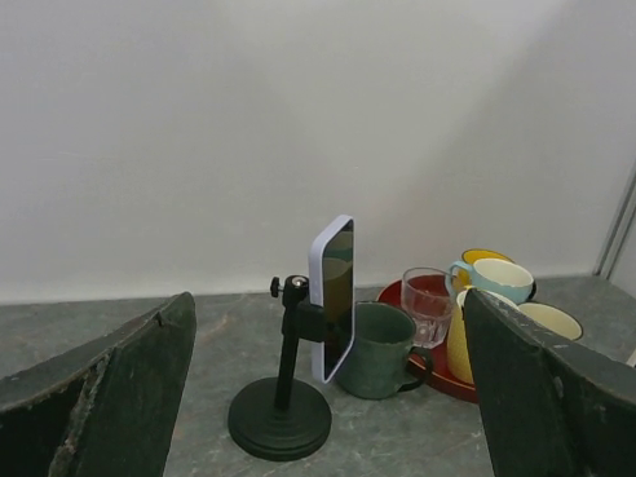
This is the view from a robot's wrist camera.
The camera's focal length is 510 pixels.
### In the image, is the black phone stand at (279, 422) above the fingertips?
no

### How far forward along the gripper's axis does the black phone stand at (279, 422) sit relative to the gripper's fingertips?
approx. 4.3 inches

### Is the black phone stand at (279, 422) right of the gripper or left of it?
left

